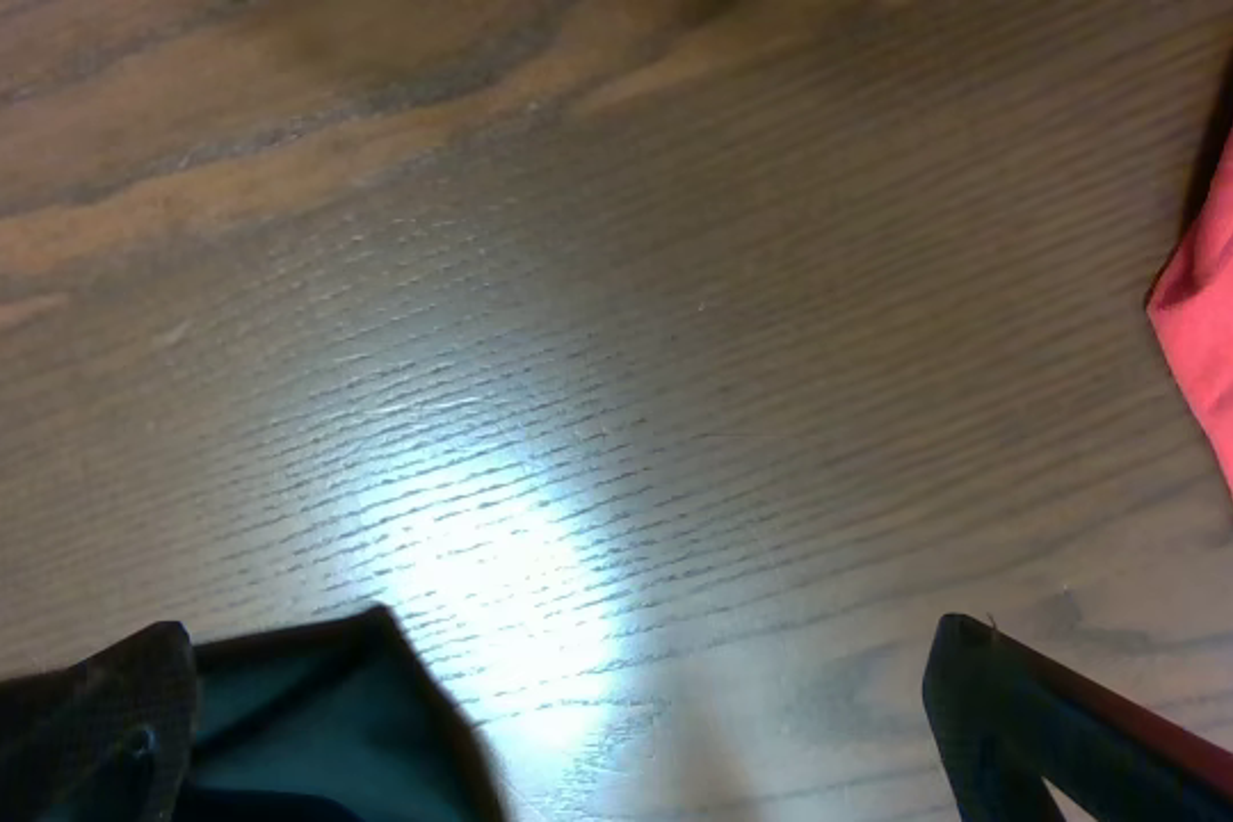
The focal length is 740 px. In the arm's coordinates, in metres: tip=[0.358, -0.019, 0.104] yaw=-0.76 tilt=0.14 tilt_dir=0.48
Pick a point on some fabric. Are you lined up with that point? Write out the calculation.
Fabric: pixel (1218, 309)
Where the gripper would land: (538, 410)
Error right in the picture: about 0.181 m
Error up in the picture: about 0.030 m
Picture right, in the arm's axes = (cos(yaw), sin(yaw)) = (cos(-0.76), sin(-0.76)) = (0.725, -0.689)
Picture up, in the arm's axes = (-sin(yaw), cos(yaw)) = (0.689, 0.725)
Move = error right * picture right + error up * picture up = 0.181 * (0.725, -0.689) + 0.030 * (0.689, 0.725) = (0.152, -0.103) m
New position = tip + move = (0.358, -0.019) + (0.152, -0.103) = (0.510, -0.122) m
Distance to move = sqrt(0.152^2 + (-0.103)^2) = 0.184 m
Lined up (within 0.02 m)? 0.184 >= 0.02, so no
